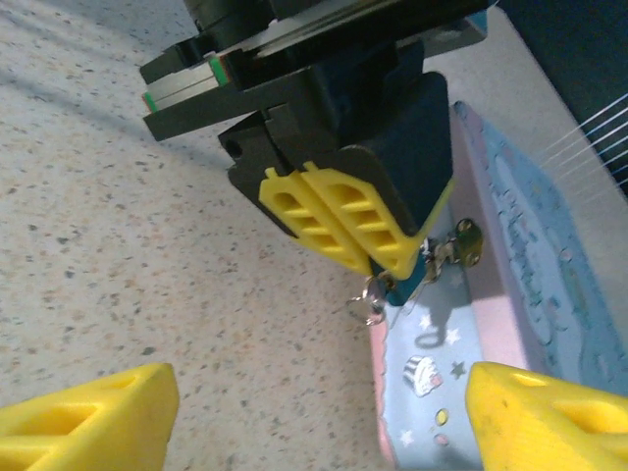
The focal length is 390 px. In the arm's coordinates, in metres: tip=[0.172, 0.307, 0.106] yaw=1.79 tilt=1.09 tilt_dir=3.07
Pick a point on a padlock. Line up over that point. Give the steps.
Padlock: at (407, 285)
Where the gripper would land: (213, 425)
Error right in the image ≈ 0.051 m
Error up in the image ≈ 0.045 m
Image right, in the arm's axes = (cos(yaw), sin(yaw)) = (cos(1.79), sin(1.79)) = (-0.217, 0.976)
Image up, in the arm's axes = (-sin(yaw), cos(yaw)) = (-0.976, -0.217)
Move = error right * image right + error up * image up = 0.051 * (-0.217, 0.976) + 0.045 * (-0.976, -0.217) = (-0.055, 0.040) m
Goal = tip + move = (0.172, 0.307) + (-0.055, 0.040) = (0.117, 0.347) m
Distance to move = sqrt((-0.055)^2 + 0.040^2) = 0.068 m
Lined up already (within 0.02 m)? 0.068 >= 0.02, so no
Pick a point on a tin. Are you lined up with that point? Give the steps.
Tin: at (491, 314)
Where the gripper would land: (213, 425)
Error right in the image ≈ 0.081 m
Error up in the image ≈ 0.034 m
Image right, in the arm's axes = (cos(yaw), sin(yaw)) = (cos(1.79), sin(1.79)) = (-0.217, 0.976)
Image up, in the arm's axes = (-sin(yaw), cos(yaw)) = (-0.976, -0.217)
Move = error right * image right + error up * image up = 0.081 * (-0.217, 0.976) + 0.034 * (-0.976, -0.217) = (-0.051, 0.072) m
Goal = tip + move = (0.172, 0.307) + (-0.051, 0.072) = (0.121, 0.379) m
Distance to move = sqrt((-0.051)^2 + 0.072^2) = 0.088 m
Lined up (within 0.02 m)? 0.088 >= 0.02, so no
